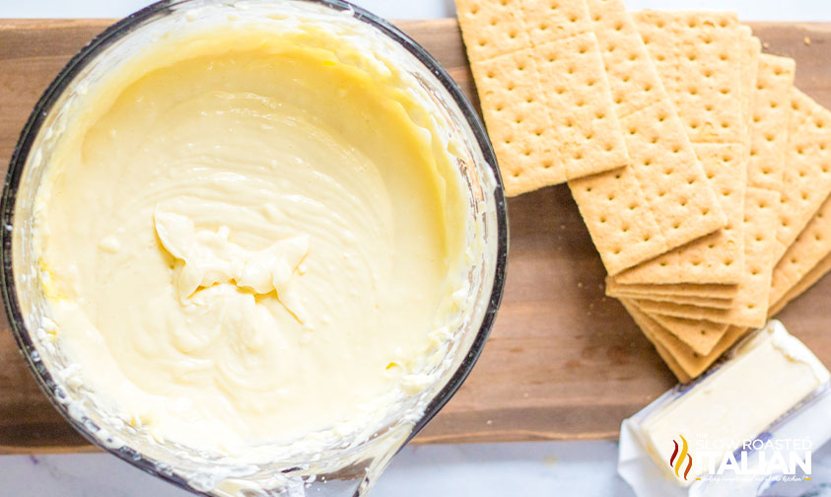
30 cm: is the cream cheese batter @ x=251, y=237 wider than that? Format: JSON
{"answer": false}
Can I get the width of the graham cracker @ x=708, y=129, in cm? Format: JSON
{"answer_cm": 5.6}
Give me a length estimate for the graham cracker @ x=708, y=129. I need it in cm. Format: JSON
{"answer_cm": 12.6}
